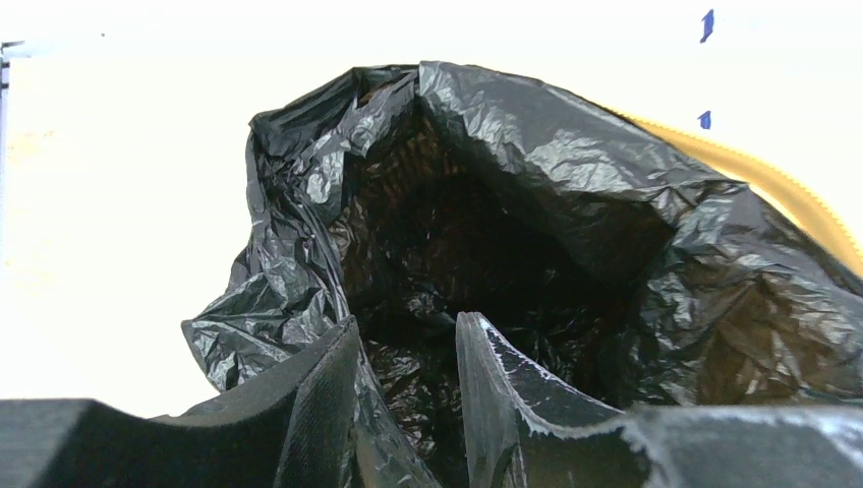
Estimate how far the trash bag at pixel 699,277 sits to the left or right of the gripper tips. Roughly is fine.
For the trash bag at pixel 699,277: 4 in right.
